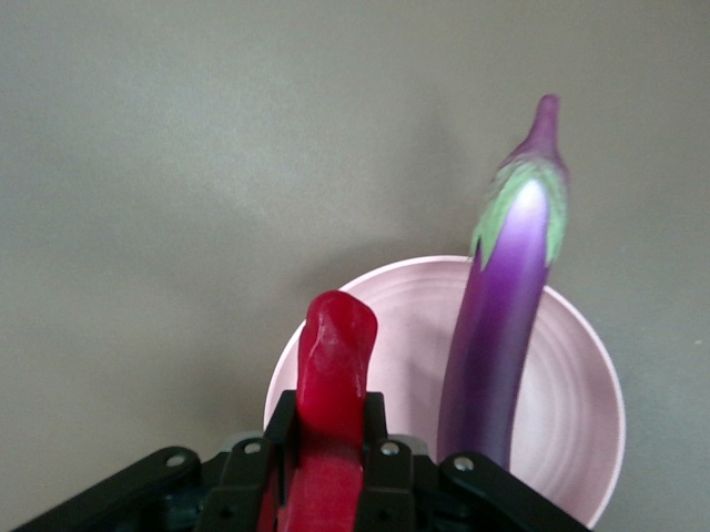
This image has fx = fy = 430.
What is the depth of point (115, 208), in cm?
25.6
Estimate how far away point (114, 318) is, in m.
0.261
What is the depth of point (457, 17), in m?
0.243
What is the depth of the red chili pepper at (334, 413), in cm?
13.7
